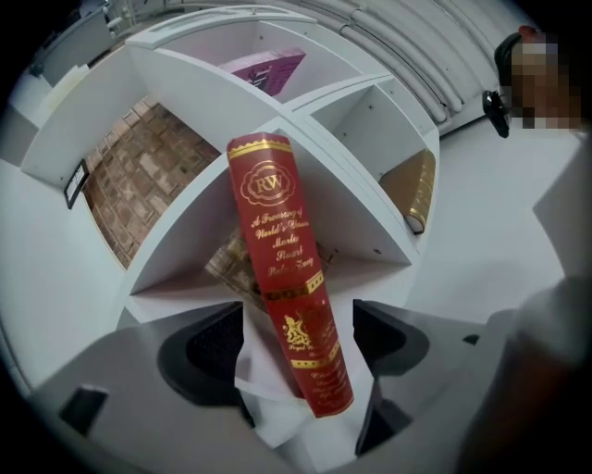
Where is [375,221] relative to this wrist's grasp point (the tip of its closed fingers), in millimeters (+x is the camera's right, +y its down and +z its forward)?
(89, -71, 53)

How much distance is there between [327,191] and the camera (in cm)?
17.5

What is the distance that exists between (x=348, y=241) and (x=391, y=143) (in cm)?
33.2

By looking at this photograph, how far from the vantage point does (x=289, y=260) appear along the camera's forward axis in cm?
7.9

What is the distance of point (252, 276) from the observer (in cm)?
39.3

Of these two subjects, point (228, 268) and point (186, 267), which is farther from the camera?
point (228, 268)

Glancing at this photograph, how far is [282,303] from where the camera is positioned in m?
0.078

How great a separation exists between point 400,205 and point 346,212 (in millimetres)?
104

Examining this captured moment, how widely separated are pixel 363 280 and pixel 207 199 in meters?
0.266

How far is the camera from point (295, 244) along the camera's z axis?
81mm

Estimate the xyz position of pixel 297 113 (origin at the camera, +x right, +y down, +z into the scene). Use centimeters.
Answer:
(-0.1, -14.8, 13.7)

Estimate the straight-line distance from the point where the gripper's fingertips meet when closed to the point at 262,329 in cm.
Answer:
19.1

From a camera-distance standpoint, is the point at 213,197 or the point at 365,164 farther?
the point at 365,164

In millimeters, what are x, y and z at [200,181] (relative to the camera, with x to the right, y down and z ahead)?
(-87, -48, 104)

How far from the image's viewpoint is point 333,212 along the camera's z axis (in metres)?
0.210

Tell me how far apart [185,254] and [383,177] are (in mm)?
465

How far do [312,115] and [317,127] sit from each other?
0.028 m

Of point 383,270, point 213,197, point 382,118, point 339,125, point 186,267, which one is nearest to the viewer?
point 213,197

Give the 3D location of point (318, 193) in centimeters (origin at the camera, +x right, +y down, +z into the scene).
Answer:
(2.9, -6.0, 19.5)

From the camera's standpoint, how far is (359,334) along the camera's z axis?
0.285ft

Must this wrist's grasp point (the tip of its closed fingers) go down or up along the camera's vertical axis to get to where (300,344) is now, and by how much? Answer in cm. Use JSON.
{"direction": "down", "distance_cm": 1.8}

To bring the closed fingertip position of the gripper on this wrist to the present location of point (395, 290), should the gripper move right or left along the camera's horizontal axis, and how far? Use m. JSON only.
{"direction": "right", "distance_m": 0.133}

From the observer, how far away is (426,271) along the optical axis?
171mm

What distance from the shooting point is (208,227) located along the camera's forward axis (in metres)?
0.167

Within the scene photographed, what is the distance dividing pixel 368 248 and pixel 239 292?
14.22 inches

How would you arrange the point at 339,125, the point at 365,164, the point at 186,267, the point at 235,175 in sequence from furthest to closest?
the point at 365,164, the point at 339,125, the point at 186,267, the point at 235,175

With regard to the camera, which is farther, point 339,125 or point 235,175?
point 339,125
